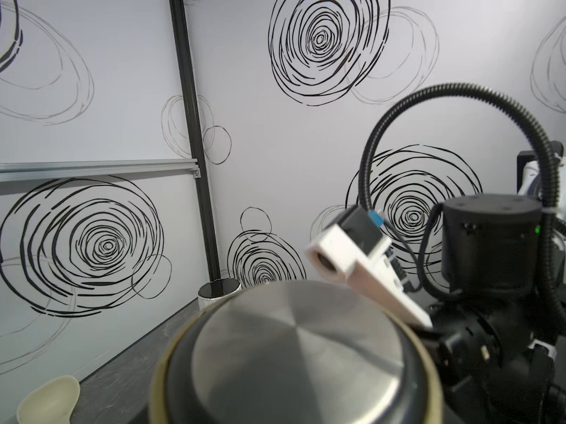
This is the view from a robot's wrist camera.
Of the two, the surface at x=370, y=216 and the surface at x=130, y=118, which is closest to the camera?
the surface at x=370, y=216
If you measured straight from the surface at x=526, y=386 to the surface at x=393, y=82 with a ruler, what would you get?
563 mm
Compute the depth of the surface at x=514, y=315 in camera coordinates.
163 mm
